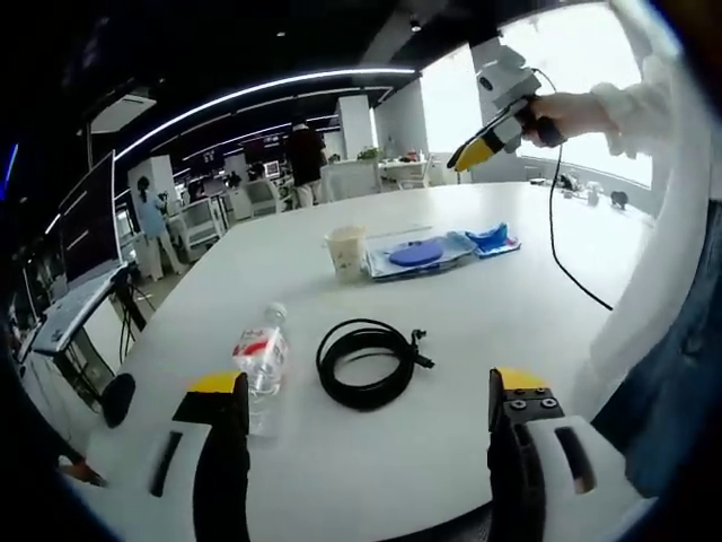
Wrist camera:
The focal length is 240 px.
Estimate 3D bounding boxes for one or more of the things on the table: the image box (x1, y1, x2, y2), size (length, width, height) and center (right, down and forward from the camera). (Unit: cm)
- coiled black cable: [316, 318, 434, 411], [11.3, 10.5, 1.7], [0.7, 9.8, 24.8] cm

